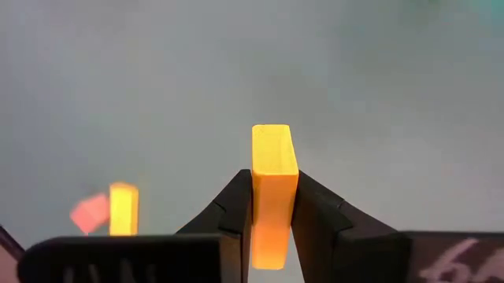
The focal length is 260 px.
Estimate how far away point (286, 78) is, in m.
0.231
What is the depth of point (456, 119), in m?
0.202
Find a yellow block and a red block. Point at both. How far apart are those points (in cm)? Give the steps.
Yellow block: at (276, 171), depth ≈ 8.3 cm
Red block: at (90, 215), depth ≈ 29.5 cm
Gap in the image plane ≈ 21.0 cm
Depth gap = 29.5 - 8.3 = 21.2 cm
Distance = √(gap in the image plane² + depth gap²) = √(21.0² + 21.2²) = 29.8 cm
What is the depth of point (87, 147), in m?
0.309
